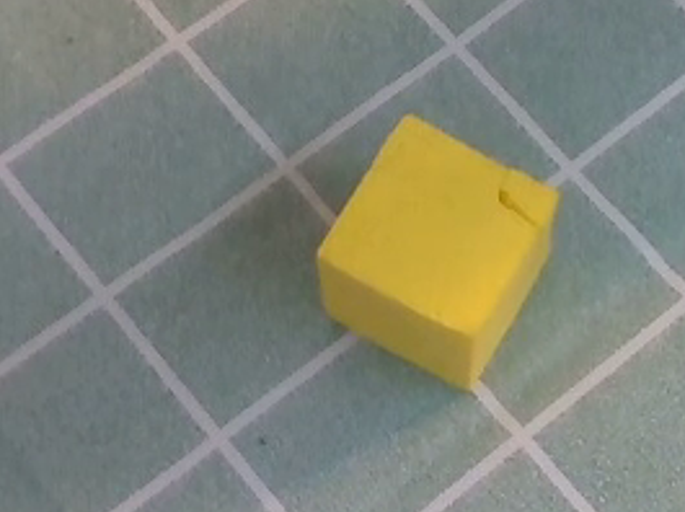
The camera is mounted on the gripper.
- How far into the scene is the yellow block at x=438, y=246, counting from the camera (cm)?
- Maybe 31.1 centimetres.
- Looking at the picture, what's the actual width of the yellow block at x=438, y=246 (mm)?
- Looks like 42 millimetres.
